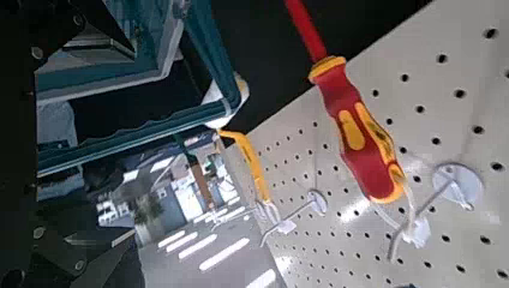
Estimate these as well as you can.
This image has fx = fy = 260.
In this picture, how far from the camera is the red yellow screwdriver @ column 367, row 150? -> 16.3 cm
